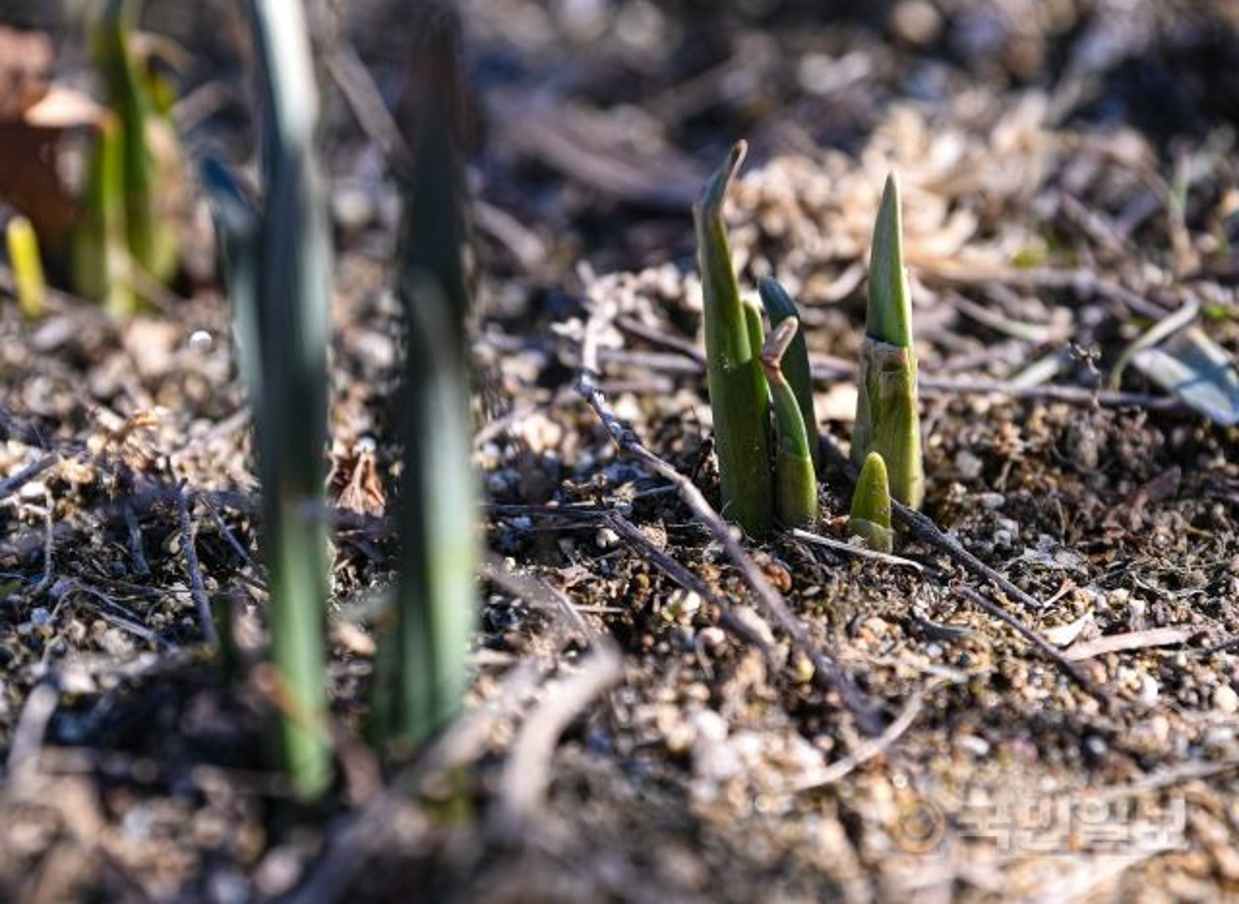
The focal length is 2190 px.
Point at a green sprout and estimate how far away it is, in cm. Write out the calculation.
Position in the image: (430, 444)
Endpoints: (424, 740), (442, 20)
Span in pixels = √((442 − 424)² + (740 − 20)²) = 720 px
True span ≈ 7.4 cm
Distance = focal length × true span / span in pixels = 2190 × 7.4 / 720 = 22.5 cm
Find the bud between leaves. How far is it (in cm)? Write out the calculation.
Position in the image: (872, 506)
Endpoints: (872, 453), (874, 548)
Span in pixels = √((874 − 872)² + (548 − 453)²) = 95 px
True span ≈ 1.2 cm
Distance = focal length × true span / span in pixels = 2190 × 1.2 / 95 = 27.7 cm
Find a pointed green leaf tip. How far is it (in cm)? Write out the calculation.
Position in the image: (732, 366)
Endpoints: (732, 150), (752, 533)
Span in pixels = √((752 − 732)² + (533 − 150)²) = 384 px
True span ≈ 4.8 cm
Distance = focal length × true span / span in pixels = 2190 × 4.8 / 384 = 27.4 cm
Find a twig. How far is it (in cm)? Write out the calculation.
Position in the image: (717, 529)
Endpoints: (581, 343), (876, 730)
Span in pixels = √((876 − 581)² + (730 − 343)²) = 487 px
True span ≈ 5.9 cm
Distance = focal length × true span / span in pixels = 2190 × 5.9 / 487 = 26.5 cm
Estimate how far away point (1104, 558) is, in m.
0.296
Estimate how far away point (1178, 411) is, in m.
0.324
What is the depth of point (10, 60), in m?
0.349
